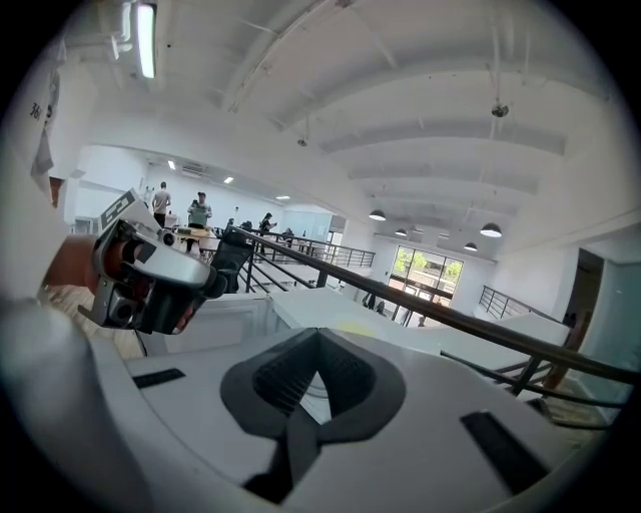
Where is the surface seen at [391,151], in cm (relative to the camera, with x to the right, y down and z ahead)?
(177.8, -253.3, 308.5)

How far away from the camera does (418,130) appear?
221.1 cm

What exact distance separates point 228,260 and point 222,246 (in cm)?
22.1

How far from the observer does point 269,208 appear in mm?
5818

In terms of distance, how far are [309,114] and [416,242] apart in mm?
5910

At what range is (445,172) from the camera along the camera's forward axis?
2889 millimetres

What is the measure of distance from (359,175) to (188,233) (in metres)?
4.847

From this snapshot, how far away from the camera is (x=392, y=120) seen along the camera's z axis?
2.217 metres

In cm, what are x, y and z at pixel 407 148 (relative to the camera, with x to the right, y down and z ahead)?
(204.2, -245.3, 277.9)

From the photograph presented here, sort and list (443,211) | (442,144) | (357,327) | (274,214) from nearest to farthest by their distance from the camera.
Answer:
(357,327) < (442,144) < (443,211) < (274,214)

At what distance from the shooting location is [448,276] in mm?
4958

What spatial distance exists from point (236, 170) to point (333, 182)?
2777mm

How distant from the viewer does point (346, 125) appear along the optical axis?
106.08 inches

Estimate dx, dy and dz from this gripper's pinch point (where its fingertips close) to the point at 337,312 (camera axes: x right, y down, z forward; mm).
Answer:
(60, 109, 310)

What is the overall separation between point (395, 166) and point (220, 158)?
433.6cm

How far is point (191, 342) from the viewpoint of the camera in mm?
308

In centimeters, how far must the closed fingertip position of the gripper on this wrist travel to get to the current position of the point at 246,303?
34.1

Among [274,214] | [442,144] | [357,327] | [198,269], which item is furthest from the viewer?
[274,214]

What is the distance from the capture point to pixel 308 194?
13.677ft

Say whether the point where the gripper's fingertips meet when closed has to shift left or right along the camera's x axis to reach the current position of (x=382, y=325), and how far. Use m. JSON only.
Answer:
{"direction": "right", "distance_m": 0.187}

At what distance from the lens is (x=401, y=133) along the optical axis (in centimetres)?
244.9

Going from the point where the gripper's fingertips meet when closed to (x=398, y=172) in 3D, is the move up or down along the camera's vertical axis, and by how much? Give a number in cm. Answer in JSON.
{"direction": "up", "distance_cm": 235.8}

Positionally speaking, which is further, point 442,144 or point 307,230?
point 307,230

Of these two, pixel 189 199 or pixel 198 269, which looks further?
pixel 189 199

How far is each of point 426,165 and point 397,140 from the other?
106.3 centimetres

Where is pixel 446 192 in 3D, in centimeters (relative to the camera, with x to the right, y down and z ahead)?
(369.1, -180.7, 344.1)

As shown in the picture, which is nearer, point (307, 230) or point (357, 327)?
point (357, 327)
